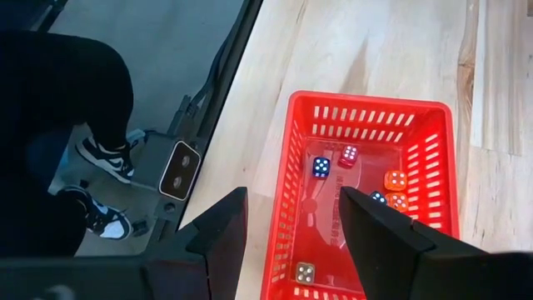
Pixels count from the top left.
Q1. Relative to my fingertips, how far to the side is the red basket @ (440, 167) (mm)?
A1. The off-center distance of the red basket @ (440, 167) from the gripper centerline is 105 mm right.

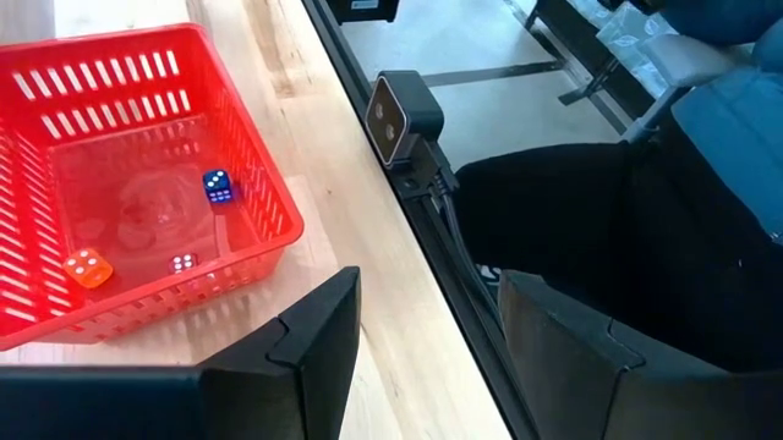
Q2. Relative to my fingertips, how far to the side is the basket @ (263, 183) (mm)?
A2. The off-center distance of the basket from the gripper centerline is 74 mm left.

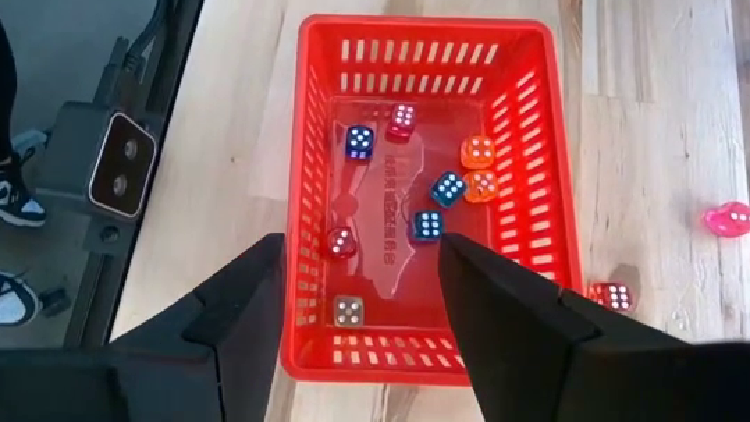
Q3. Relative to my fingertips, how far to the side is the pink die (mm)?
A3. The off-center distance of the pink die from the gripper centerline is 193 mm right.

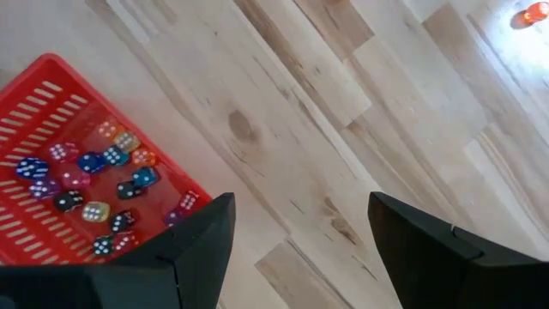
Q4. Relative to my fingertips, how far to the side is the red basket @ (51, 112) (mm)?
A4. The off-center distance of the red basket @ (51, 112) from the gripper centerline is 182 mm left.

